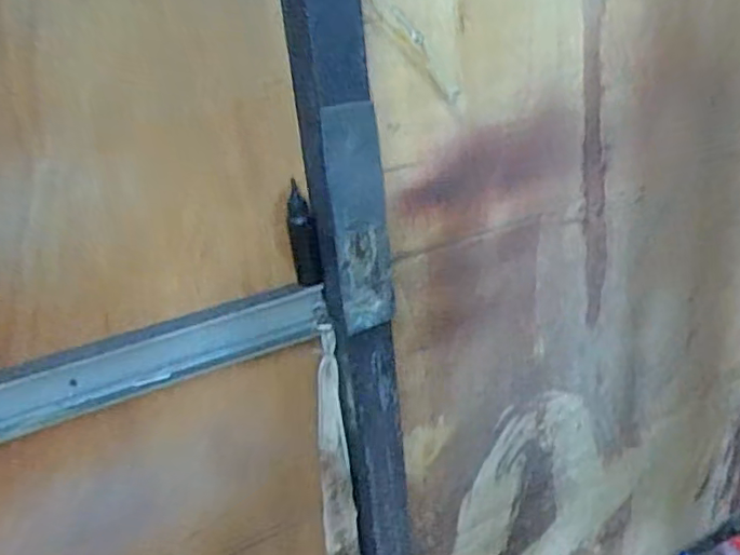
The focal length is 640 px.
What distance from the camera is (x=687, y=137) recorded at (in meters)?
1.295

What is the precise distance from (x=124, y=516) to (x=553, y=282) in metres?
0.829

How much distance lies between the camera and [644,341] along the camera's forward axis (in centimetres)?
141.2

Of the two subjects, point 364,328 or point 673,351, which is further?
point 673,351

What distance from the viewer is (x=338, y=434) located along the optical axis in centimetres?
98.0

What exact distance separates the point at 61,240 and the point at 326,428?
0.460m

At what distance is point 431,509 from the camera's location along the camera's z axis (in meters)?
1.195

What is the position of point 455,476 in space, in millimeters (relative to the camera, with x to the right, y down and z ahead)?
(162, 378, 1210)

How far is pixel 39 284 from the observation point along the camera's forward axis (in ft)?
2.586

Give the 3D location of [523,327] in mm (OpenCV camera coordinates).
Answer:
(287, 94, 1194)

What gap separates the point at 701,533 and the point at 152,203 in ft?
5.748

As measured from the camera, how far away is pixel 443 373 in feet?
3.675

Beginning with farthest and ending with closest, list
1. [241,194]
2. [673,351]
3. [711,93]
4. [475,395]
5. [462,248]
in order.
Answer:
1. [673,351]
2. [711,93]
3. [475,395]
4. [462,248]
5. [241,194]

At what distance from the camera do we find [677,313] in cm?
143.9

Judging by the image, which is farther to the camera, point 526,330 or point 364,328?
point 526,330

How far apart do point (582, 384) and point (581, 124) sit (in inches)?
21.63

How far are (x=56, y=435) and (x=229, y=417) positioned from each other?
0.820ft

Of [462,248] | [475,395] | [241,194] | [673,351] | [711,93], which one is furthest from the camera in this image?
[673,351]

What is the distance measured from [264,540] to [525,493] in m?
0.570

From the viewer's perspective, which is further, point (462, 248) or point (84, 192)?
point (462, 248)

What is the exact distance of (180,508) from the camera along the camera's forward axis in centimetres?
101.1

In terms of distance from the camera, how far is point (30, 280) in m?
0.776

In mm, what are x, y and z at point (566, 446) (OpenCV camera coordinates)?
(424, 365, 1376)
